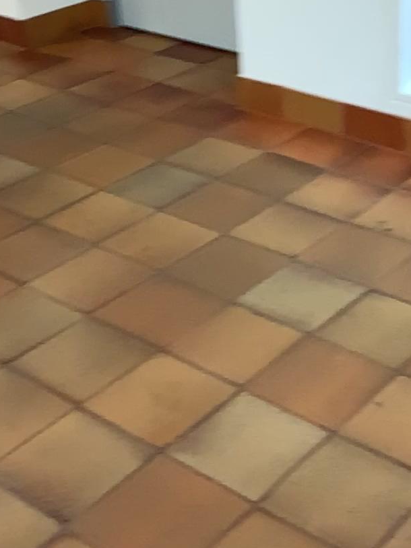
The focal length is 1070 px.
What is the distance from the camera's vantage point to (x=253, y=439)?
227 centimetres

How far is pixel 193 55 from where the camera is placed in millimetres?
4276

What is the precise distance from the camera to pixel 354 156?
3383 mm

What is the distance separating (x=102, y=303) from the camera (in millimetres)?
2763

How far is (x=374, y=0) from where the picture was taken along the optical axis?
3.30 m

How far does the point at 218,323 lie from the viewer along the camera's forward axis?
8.69 ft

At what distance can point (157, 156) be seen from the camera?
11.5 feet

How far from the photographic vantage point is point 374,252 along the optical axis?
2894 millimetres

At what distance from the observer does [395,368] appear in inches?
96.3

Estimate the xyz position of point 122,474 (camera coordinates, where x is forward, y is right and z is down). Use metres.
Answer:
(2.20, -0.16, 0.39)
